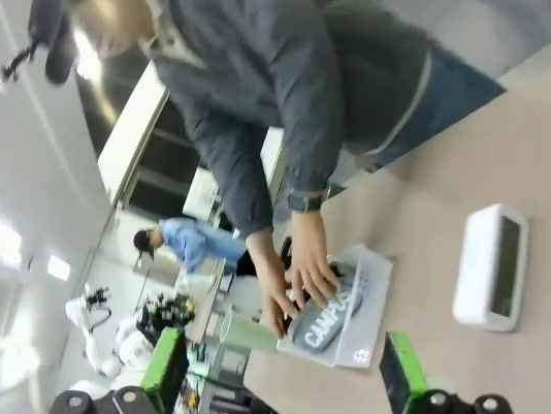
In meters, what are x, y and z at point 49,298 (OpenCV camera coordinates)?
(-2.723, 1.088, 3.835)

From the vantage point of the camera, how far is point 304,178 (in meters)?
0.612

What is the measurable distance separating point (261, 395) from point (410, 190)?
2.307 feet

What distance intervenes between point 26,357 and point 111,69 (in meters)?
4.388

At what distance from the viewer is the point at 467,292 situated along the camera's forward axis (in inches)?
14.21

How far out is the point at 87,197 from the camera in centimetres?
410.4

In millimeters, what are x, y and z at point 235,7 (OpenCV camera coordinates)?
(-64, -334, 563)

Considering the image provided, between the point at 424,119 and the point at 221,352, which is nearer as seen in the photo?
the point at 424,119

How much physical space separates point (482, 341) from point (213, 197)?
4015 millimetres

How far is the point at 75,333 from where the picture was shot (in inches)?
189.29

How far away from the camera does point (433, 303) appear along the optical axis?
1.640 feet

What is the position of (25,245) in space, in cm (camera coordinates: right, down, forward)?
(-231.8, 33.5, 291.9)

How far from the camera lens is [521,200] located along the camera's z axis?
15.91 inches

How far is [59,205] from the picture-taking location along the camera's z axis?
3409mm

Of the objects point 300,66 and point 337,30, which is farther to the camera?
point 337,30

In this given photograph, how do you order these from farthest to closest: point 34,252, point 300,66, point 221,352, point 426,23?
point 34,252 → point 426,23 → point 221,352 → point 300,66

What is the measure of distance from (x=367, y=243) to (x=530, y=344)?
458 mm

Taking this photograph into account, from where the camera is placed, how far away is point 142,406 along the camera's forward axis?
8.7cm

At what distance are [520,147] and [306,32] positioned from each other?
1.170 ft

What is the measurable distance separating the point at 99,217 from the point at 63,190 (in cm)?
143.7

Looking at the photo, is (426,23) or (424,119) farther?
(426,23)

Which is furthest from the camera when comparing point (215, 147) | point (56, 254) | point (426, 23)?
point (56, 254)

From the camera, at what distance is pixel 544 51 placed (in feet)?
4.510
